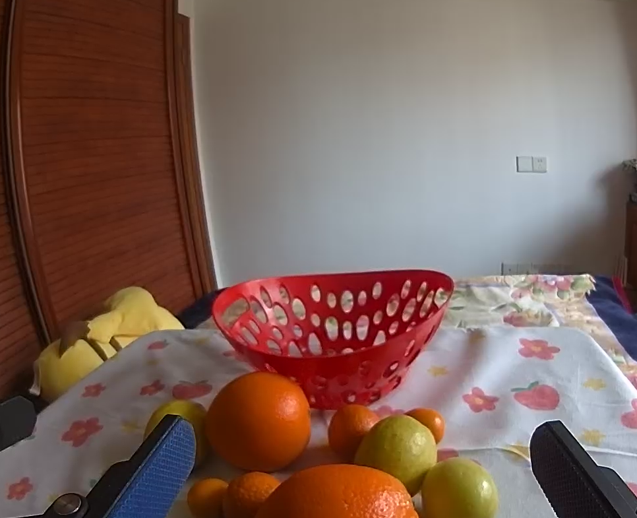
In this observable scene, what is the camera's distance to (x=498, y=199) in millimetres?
2013

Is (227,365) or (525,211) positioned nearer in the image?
(227,365)

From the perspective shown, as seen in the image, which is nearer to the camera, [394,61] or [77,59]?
[77,59]

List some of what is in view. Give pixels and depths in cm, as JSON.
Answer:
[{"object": "cloth-covered tabletop", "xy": [558, 393], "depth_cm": 33.5}, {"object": "red basket", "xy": [334, 327], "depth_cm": 50.6}]

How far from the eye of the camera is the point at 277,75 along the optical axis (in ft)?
7.15

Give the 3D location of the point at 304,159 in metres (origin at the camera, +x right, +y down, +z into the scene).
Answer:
(-0.087, -0.565, 2.265)

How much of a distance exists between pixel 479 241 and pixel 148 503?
2222 millimetres

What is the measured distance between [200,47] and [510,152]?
6.403ft

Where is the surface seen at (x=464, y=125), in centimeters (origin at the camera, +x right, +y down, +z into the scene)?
(74.7, -72.1, 196.7)

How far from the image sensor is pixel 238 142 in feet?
7.71

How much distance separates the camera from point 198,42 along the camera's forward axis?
2.26 metres

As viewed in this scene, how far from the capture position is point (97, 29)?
0.94 m

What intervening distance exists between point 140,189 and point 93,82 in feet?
1.27

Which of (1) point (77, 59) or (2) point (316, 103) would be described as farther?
(2) point (316, 103)

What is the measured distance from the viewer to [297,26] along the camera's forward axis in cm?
207.0

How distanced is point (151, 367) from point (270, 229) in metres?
1.95

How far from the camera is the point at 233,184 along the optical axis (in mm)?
2430

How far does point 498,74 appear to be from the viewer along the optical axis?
6.027 ft
